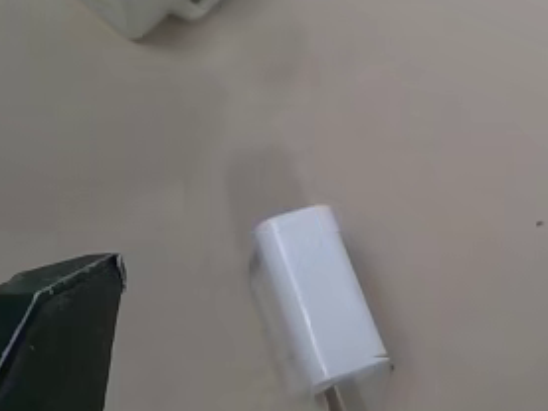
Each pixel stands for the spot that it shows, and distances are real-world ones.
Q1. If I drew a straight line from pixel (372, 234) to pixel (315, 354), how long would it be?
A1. 6 centimeters

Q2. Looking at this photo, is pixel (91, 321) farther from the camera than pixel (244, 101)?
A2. No

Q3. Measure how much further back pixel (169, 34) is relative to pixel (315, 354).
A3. 6 centimeters

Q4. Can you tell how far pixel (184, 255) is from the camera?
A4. 24 centimeters

